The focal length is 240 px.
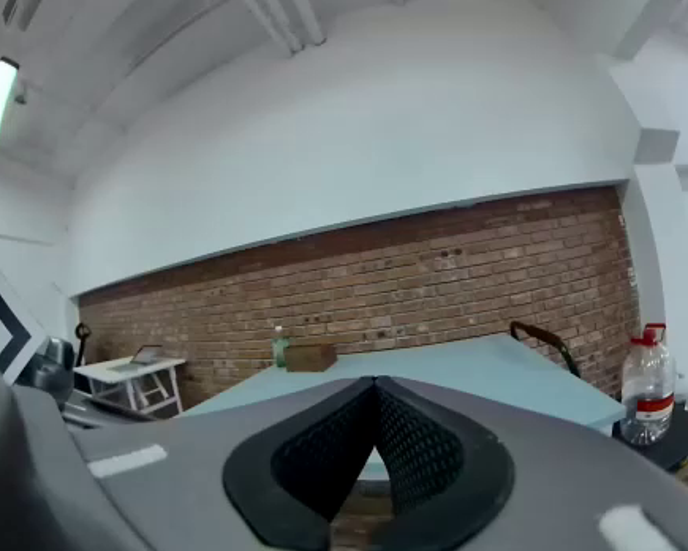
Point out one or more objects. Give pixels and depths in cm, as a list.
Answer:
- table [498, 369]: 63.3 cm

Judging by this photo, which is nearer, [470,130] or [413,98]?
[470,130]

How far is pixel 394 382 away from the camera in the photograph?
99 mm

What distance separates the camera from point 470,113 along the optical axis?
93.1 centimetres

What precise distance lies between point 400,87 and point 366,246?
886mm

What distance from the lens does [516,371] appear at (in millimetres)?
581

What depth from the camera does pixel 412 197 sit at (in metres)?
1.021

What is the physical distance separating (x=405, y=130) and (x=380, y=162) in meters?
0.213

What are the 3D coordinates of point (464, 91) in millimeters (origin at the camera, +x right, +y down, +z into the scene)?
(600, -958, 938)

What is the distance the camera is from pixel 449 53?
955mm

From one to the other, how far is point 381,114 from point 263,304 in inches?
48.64

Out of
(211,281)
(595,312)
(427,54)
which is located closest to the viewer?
(595,312)

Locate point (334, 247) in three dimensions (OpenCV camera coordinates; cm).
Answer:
(-5.2, -14.7, 126.5)

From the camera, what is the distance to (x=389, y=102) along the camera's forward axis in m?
1.056

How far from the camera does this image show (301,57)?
1.243 metres

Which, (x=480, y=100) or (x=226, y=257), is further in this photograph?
(x=226, y=257)

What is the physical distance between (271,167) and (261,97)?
57.0cm

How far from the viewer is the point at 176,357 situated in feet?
5.360
